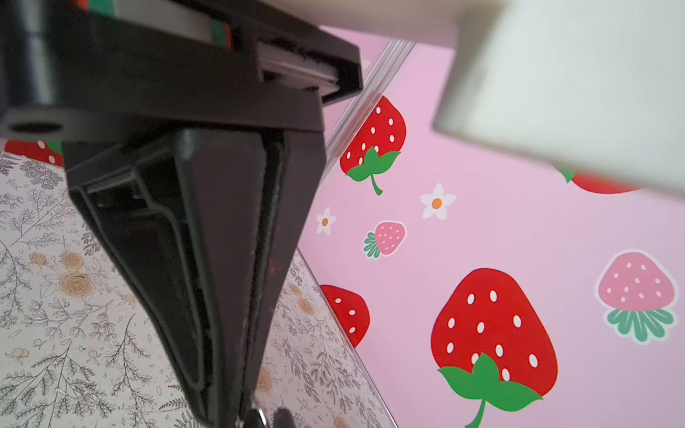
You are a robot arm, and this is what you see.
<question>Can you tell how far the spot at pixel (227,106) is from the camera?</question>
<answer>0.067 metres</answer>
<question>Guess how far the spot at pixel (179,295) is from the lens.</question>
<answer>0.100 metres</answer>
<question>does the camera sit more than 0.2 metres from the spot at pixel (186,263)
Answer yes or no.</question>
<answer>no</answer>
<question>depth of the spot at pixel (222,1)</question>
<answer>0.068 metres</answer>
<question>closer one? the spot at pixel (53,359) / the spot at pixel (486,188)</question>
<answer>the spot at pixel (53,359)</answer>
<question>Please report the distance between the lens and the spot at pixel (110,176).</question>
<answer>0.076 metres</answer>
